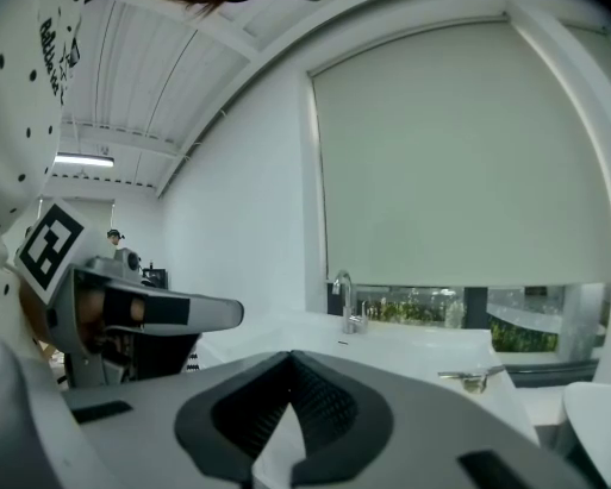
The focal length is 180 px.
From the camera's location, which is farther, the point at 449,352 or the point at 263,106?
the point at 263,106

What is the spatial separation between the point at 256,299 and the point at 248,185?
0.779 m

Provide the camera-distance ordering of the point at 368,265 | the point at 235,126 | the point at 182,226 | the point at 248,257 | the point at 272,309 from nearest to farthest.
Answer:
1. the point at 368,265
2. the point at 272,309
3. the point at 248,257
4. the point at 235,126
5. the point at 182,226

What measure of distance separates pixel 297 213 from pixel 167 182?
10.340 ft

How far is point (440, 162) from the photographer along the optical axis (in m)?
0.680

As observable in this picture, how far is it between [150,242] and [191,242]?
203.0cm

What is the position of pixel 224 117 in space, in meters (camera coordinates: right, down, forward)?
(-0.811, -1.344, 1.569)

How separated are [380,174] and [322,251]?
1.660ft

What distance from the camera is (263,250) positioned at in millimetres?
1053

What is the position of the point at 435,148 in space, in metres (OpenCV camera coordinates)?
(0.596, -0.450, 0.690)

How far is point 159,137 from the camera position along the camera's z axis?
72.04 inches

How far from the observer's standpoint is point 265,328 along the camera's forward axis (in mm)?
708

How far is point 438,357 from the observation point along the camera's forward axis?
41.6 centimetres

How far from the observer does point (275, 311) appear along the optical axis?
0.945 metres

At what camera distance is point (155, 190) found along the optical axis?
301.9 centimetres

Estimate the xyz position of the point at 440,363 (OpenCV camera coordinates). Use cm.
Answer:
(39.2, 32.8, 38.4)

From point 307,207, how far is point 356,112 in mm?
653

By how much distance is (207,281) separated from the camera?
149.6 cm

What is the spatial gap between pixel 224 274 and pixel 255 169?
0.820 metres

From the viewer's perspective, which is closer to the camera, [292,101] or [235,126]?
[292,101]

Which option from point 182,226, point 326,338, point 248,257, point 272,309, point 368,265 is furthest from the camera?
point 182,226

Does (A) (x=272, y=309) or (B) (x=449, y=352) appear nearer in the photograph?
(B) (x=449, y=352)

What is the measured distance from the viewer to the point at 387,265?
31.54 inches
